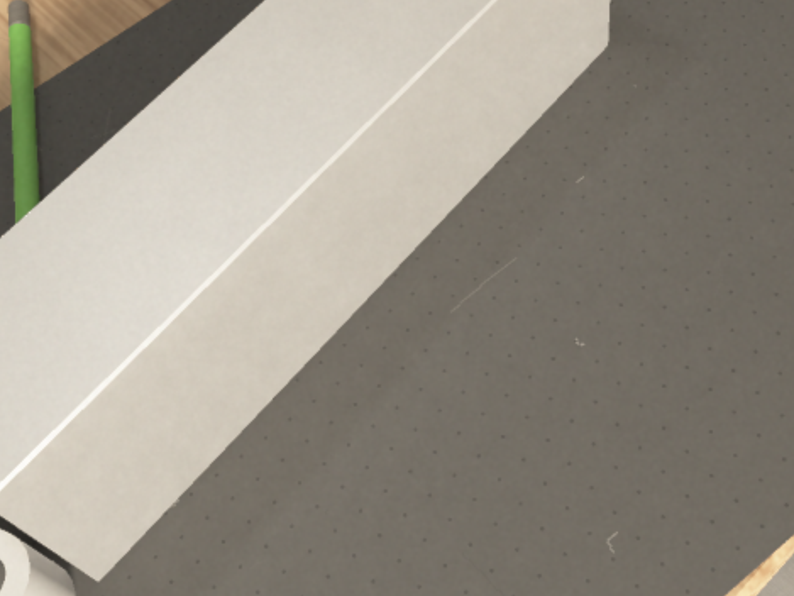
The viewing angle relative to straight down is 29 deg.
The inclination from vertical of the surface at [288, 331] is 0 deg.
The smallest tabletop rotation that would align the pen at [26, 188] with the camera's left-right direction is 77 deg.
